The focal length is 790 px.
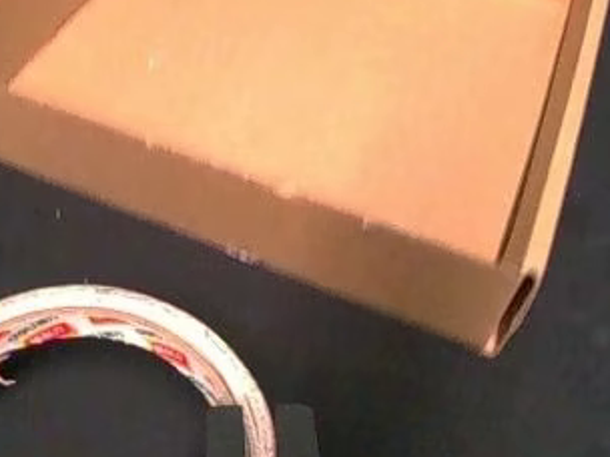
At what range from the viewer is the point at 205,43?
31.4cm

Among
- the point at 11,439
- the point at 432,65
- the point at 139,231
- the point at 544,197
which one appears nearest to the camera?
the point at 11,439

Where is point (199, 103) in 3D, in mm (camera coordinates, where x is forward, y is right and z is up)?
(291, -40, 47)

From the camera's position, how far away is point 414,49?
1.063ft

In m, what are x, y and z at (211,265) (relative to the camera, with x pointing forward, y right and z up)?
(0.246, -0.029, -0.011)

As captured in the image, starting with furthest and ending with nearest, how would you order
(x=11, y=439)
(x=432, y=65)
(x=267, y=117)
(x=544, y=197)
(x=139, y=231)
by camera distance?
(x=432, y=65) > (x=267, y=117) > (x=139, y=231) > (x=544, y=197) > (x=11, y=439)

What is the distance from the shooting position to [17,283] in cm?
23.4

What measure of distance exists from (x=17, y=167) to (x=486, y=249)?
159mm

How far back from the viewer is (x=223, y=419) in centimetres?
17.2

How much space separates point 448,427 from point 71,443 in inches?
3.99

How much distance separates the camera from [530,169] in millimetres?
277

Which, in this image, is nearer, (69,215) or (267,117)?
(69,215)

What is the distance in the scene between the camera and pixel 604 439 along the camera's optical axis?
22.5 cm

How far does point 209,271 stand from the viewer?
0.24 meters

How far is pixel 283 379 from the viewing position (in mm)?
225

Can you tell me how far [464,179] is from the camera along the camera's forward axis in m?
0.28

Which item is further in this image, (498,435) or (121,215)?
(121,215)

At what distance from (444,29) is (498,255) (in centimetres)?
11.8

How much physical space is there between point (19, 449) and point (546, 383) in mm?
147

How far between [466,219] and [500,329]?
1.95 inches

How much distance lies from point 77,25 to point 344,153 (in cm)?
12.5

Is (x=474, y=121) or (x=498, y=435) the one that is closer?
(x=498, y=435)

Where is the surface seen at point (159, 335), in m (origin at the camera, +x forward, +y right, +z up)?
(0.192, -0.036, -0.026)
